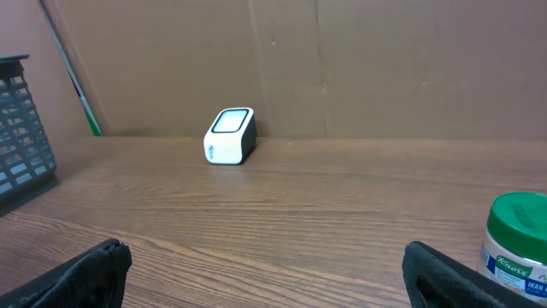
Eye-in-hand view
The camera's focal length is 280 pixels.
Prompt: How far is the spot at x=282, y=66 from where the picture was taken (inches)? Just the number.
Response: 24.2

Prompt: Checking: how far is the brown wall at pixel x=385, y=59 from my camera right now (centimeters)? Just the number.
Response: 52.9

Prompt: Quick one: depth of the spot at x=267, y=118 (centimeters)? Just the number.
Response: 68.8

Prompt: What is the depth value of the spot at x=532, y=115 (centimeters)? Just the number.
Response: 47.9

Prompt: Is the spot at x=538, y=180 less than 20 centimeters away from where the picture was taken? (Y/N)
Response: N

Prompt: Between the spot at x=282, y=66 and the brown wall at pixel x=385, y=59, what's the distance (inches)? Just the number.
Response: 8.4

